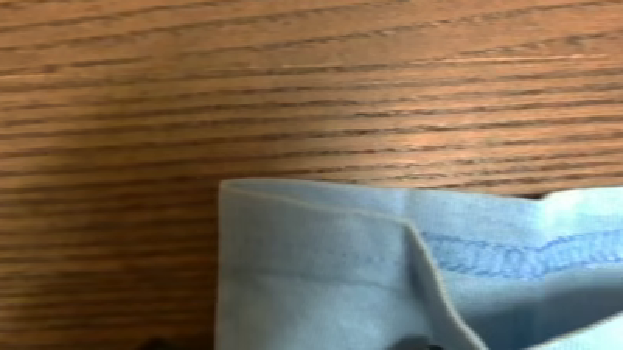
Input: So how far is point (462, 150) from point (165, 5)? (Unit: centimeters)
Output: 6.9 cm
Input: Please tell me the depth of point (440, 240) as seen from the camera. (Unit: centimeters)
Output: 9.4 cm
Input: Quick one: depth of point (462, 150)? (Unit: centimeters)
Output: 10.5 cm
